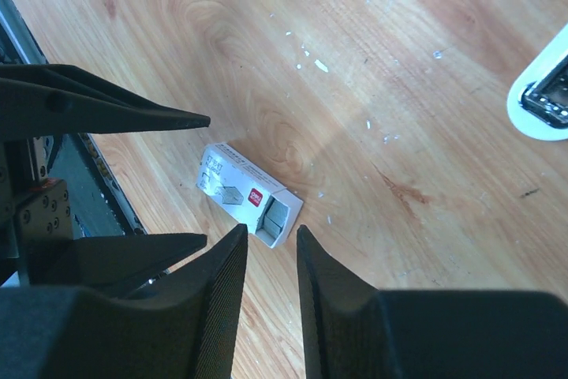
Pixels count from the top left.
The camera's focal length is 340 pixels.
Operator: Exercise: find the lateral displacement from the fingertips to the box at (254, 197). Report lengths in centimeters. Roughly is fine. Positive means left.
Robot: +1
Operator: How far back from the lens is the box (centimeters)? Roughly is fine.
Robot: 19
